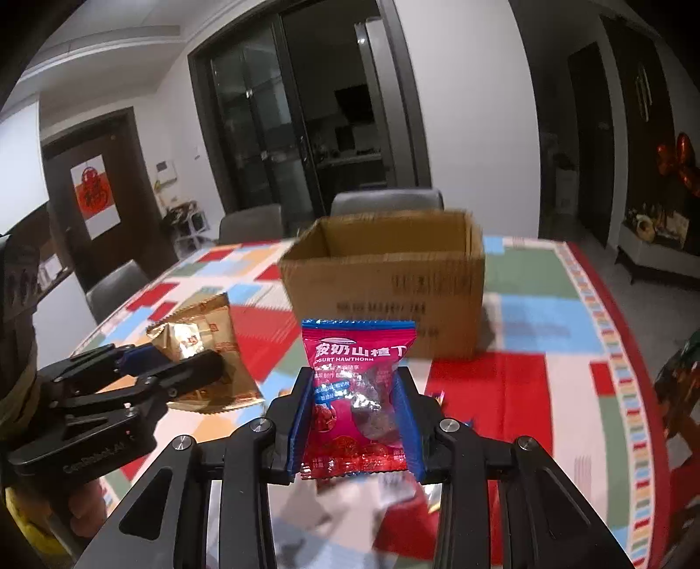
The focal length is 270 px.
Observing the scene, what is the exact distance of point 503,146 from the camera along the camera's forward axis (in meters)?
1.009

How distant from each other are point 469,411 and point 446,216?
0.260m

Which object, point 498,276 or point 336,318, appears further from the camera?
point 498,276

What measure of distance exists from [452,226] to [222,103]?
6.886 feet

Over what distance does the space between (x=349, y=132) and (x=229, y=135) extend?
2315 mm

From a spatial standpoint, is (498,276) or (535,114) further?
(535,114)

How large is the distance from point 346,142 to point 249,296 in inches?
146.74

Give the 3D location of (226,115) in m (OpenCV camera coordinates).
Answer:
(-0.956, -1.394, 1.507)

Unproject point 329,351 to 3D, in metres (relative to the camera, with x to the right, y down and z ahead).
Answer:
(-0.011, 0.023, 0.124)

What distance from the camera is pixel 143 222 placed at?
5.486 ft

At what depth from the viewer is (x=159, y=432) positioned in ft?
0.954

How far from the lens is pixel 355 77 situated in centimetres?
258.9

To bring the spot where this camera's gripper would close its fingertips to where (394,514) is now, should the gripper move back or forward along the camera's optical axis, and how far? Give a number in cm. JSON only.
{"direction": "forward", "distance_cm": 5.6}

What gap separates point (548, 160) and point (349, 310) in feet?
11.574

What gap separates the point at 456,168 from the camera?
1184 mm

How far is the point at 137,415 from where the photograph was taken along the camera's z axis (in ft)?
0.240

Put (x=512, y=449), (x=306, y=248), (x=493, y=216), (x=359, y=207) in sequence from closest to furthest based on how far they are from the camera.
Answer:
(x=512, y=449)
(x=306, y=248)
(x=359, y=207)
(x=493, y=216)

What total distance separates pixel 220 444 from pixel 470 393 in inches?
11.11

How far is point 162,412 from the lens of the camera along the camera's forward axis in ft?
0.313

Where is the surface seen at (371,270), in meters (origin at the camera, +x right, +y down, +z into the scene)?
(0.018, -0.031, 0.274)

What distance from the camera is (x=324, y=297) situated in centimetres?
31.4

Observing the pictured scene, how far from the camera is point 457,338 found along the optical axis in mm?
299

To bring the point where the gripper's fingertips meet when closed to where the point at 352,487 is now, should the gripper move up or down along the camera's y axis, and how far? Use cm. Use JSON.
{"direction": "down", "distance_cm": 14.4}

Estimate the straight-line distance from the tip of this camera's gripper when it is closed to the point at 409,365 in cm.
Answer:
22.4

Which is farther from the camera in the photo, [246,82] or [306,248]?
[246,82]

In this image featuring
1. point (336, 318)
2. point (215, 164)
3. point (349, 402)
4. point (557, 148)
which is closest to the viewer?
point (349, 402)

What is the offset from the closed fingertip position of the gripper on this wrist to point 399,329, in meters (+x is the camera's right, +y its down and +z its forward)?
(0.022, -0.022, 0.004)
